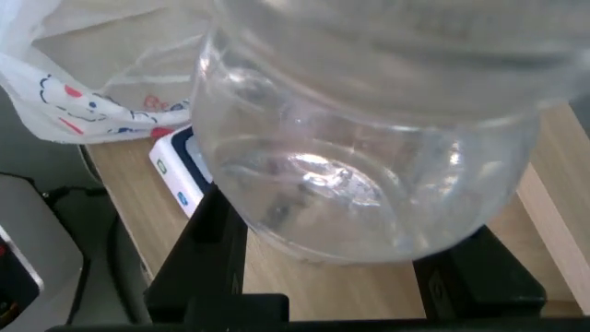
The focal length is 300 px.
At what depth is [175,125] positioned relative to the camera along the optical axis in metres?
0.353

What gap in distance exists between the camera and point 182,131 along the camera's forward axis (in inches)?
14.02

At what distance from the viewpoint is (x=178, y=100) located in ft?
1.360

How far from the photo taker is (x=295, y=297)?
43.8 cm

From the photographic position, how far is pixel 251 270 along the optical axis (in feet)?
1.351

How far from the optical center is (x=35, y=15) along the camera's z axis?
32.1 cm
